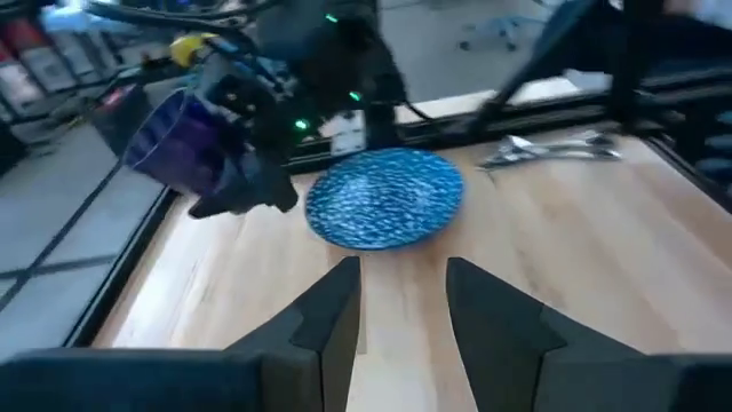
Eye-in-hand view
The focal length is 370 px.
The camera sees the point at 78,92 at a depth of 354.4 cm.
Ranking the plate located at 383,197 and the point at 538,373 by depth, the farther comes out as the plate located at 383,197.
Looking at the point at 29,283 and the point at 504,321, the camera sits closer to the point at 504,321.
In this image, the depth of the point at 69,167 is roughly 264.5 cm.
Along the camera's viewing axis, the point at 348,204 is 51.2 cm out.
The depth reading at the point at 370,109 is 55.4 cm.
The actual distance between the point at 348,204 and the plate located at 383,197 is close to 5.0 cm.
